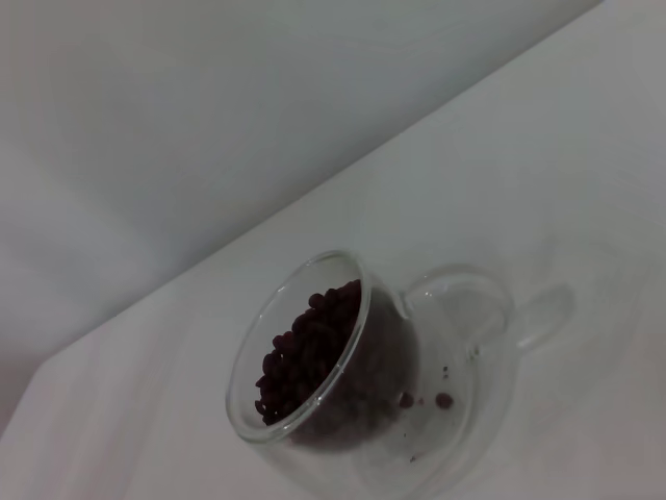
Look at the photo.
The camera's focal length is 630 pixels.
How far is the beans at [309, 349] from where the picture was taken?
I'd say 22.4 centimetres.
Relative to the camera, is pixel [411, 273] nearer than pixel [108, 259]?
yes
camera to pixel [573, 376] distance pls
That's 21.2 centimetres.
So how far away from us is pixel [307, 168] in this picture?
About 47.2 centimetres from the camera.
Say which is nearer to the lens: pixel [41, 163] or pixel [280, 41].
That's pixel [280, 41].
